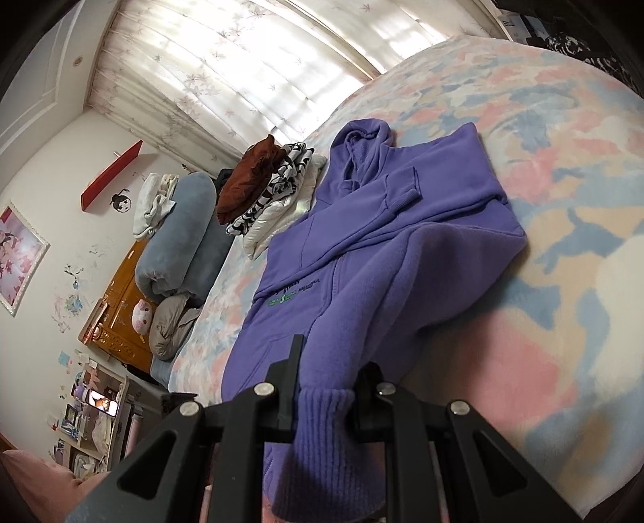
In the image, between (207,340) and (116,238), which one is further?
(116,238)

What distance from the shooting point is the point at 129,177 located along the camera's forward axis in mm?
1358

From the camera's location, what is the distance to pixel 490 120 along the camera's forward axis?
28.1 cm

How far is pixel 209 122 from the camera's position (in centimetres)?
130.1

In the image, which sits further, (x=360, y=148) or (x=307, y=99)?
(x=307, y=99)

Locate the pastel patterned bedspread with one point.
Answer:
(564, 250)

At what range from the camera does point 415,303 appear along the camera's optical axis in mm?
140

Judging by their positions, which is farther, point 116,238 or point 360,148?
point 116,238

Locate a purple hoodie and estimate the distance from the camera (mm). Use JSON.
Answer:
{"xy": [386, 225], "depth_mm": 340}

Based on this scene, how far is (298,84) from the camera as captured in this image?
113.7cm

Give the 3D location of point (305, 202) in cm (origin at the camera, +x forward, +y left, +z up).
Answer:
(64.1, 4.5, 20.0)

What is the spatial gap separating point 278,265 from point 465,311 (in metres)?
0.408

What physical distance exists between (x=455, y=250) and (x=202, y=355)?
27.00 inches

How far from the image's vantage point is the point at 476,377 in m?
0.152

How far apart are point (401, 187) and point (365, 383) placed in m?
0.339

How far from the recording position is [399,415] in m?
0.065

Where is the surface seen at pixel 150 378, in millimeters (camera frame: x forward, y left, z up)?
(1094, 1008, -599)

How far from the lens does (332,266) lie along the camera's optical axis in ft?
1.262

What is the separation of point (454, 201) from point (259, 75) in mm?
1503
